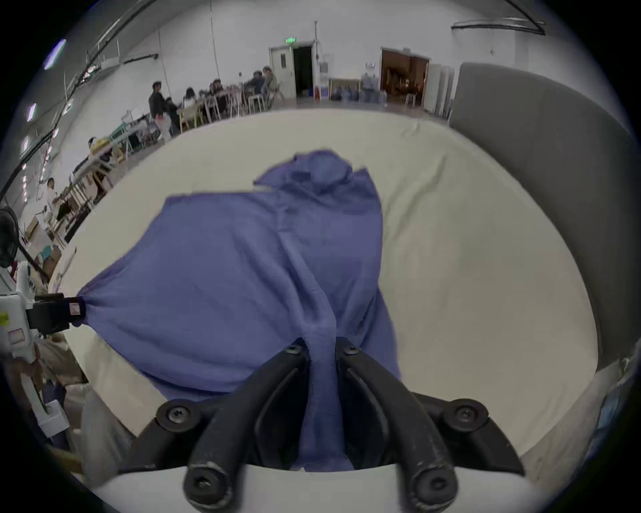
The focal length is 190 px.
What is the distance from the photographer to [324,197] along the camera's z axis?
0.30 meters

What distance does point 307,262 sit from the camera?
0.17 meters

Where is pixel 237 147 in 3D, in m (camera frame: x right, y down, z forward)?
(-0.270, -0.357, 0.513)

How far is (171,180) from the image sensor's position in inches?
16.44

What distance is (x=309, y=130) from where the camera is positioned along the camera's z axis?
574 mm

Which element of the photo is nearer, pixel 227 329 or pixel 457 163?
pixel 227 329

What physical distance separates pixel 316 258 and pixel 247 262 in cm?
6.7

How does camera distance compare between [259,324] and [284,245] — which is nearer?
[259,324]

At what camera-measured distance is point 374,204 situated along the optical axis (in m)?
0.29

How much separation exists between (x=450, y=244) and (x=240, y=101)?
16.814 ft

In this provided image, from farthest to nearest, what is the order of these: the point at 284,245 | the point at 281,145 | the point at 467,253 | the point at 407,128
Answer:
the point at 407,128, the point at 281,145, the point at 467,253, the point at 284,245

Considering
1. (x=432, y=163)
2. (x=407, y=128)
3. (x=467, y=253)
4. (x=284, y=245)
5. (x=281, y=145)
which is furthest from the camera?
(x=407, y=128)

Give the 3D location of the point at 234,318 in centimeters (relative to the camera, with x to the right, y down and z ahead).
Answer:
(-7.2, 5.1, 14.3)

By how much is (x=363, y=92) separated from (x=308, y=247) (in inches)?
252.90

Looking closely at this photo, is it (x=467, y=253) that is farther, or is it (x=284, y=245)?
(x=467, y=253)

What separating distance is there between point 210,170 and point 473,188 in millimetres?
669

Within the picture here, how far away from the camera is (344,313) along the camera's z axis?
0.468ft

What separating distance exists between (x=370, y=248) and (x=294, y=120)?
78.9cm

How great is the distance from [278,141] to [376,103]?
19.627 feet

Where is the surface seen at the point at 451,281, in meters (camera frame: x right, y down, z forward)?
(0.163, 0.030, 0.199)

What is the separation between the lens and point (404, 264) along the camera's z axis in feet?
0.72

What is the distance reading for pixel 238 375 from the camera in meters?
0.12

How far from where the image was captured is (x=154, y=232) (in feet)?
0.85
